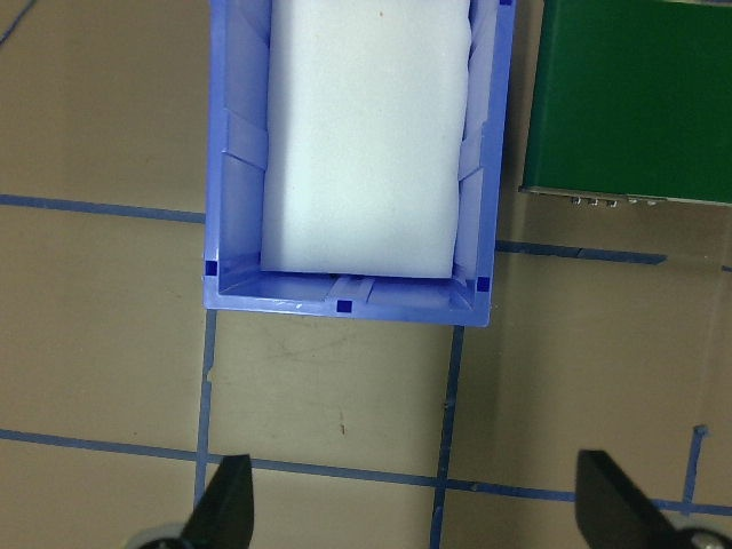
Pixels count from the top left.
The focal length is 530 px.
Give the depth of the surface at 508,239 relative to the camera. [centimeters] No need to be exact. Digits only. 49
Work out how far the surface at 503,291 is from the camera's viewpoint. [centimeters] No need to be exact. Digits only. 50
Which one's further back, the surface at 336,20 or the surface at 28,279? surface at 28,279
